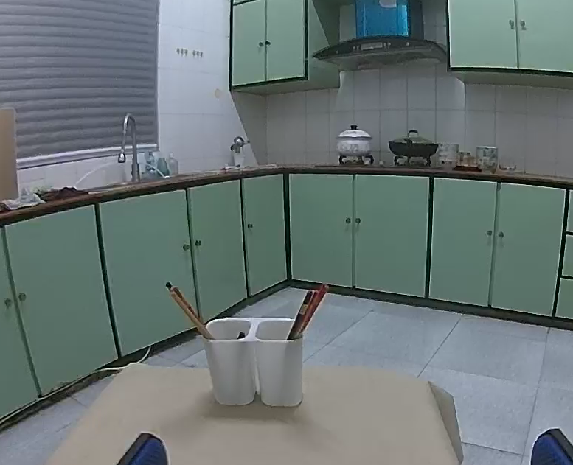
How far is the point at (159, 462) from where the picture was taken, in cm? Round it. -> Maybe 11 centimetres.
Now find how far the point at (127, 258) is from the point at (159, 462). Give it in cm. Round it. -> Roughly 191 centimetres.
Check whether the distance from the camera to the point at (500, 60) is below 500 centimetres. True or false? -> True
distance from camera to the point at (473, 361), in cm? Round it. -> It's about 179 centimetres away.
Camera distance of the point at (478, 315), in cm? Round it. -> It's about 232 centimetres away.
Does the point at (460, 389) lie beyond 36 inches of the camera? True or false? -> True
